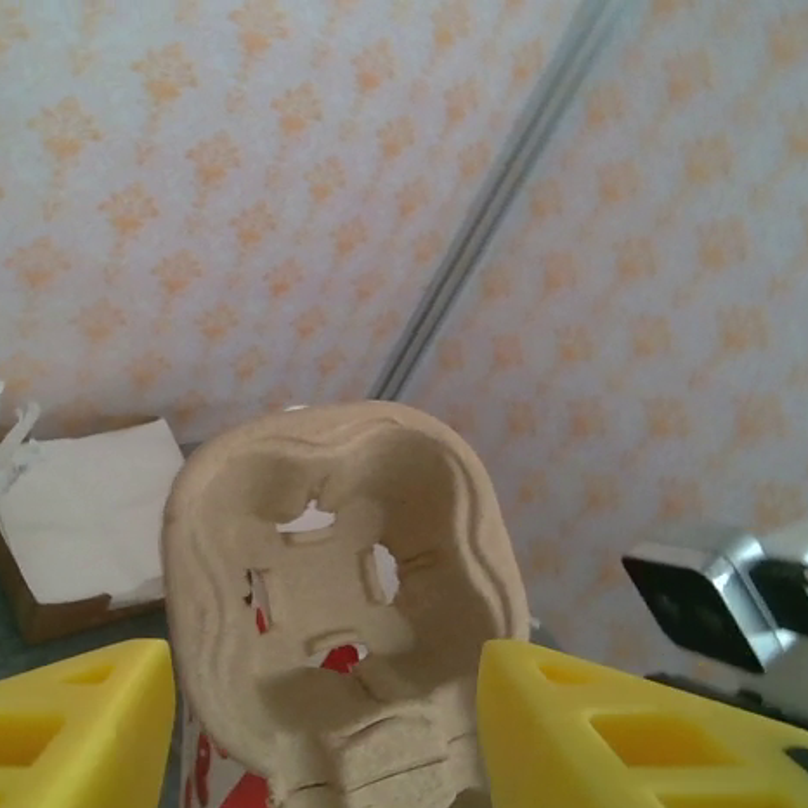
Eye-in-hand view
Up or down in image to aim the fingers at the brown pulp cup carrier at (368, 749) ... down
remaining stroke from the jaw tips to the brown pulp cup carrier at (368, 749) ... 5.8 centimetres
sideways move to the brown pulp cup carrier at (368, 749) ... right by 1.2 centimetres
